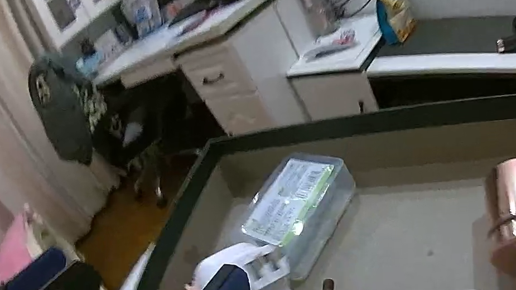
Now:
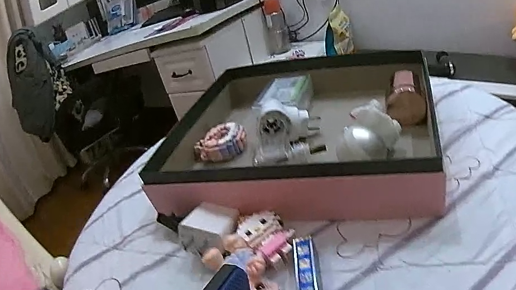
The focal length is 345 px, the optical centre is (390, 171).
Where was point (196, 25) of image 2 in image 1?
[218, 24]
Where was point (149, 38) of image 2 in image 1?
[171, 46]
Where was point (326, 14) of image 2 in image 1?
out of view
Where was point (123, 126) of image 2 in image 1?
[167, 133]
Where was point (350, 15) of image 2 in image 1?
out of view
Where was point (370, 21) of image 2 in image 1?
out of view
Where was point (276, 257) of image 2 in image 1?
out of view
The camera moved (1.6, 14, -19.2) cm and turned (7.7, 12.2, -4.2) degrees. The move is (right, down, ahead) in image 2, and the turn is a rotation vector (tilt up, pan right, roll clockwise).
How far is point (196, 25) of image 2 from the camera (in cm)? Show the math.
Match in image 1: (218, 24)
Lens distortion: too large to triangulate
Depth ≈ 97.2 cm
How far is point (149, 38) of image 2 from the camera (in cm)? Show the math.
Match in image 1: (171, 46)
Lens distortion: too large to triangulate
Depth ≈ 102.3 cm
